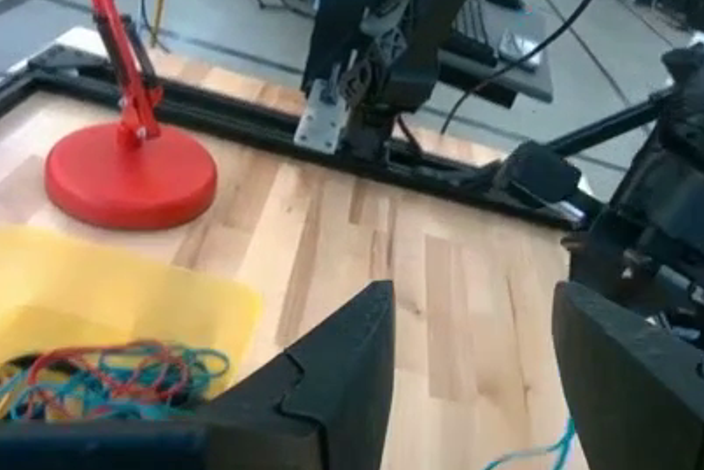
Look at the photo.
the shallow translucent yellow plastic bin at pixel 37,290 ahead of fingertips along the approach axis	0.265 m
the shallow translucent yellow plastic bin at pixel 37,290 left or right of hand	Left
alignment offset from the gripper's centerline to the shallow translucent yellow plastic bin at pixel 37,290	Left by 0.292 m; down by 0.140 m
